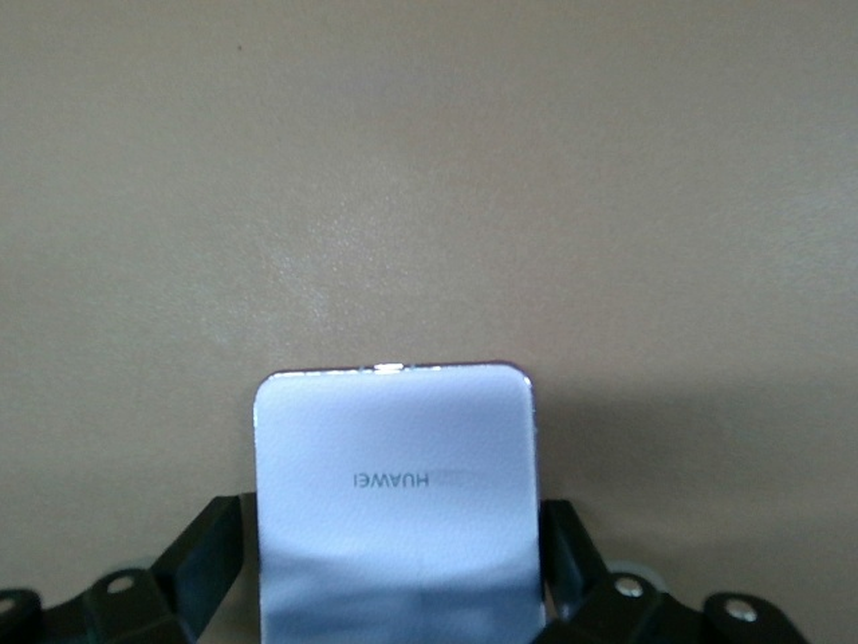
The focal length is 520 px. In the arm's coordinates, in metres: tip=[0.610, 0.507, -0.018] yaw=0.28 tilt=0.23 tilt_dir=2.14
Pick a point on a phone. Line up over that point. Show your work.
Phone: at (398, 503)
Going straight down, the gripper lands at: (398, 513)
Gap right in the image ~ 0.004 m
Gap up in the image ~ 0.009 m
Image right, in the arm's axes = (cos(yaw), sin(yaw)) = (cos(0.28), sin(0.28)) = (0.961, 0.276)
Image up, in the arm's axes = (-sin(yaw), cos(yaw)) = (-0.276, 0.961)
Move = gap right * image right + gap up * image up = 0.004 * (0.961, 0.276) + 0.009 * (-0.276, 0.961) = (0.001, 0.010) m
Goal = tip + move = (0.610, 0.507) + (0.001, 0.010) = (0.611, 0.517) m
Distance to move = sqrt(0.001**2 + 0.010**2) = 0.010 m
Already lined up (within 0.02 m)? 0.010 < 0.02, so yes
